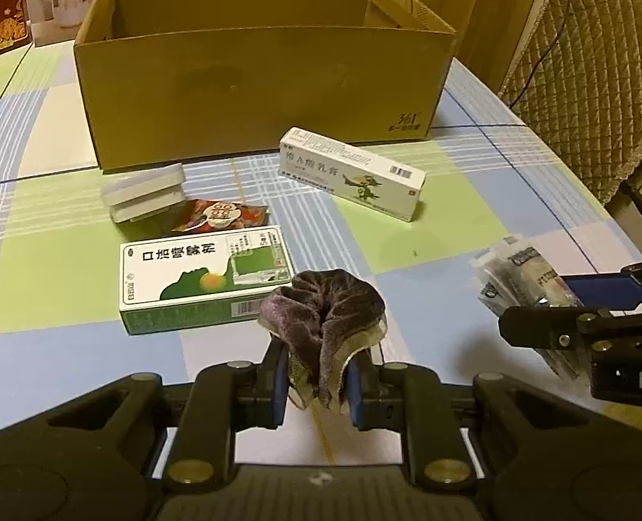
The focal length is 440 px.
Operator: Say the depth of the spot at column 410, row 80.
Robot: 37.7 centimeters.
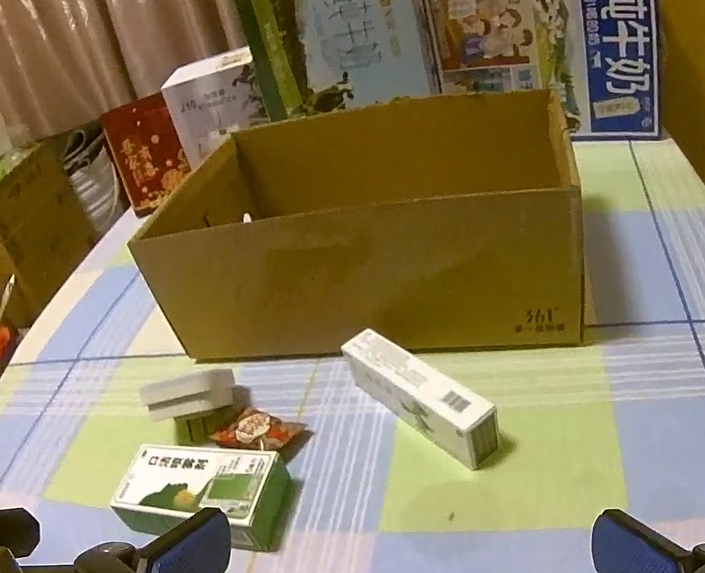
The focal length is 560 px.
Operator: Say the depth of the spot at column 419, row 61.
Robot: 62.3 centimeters.
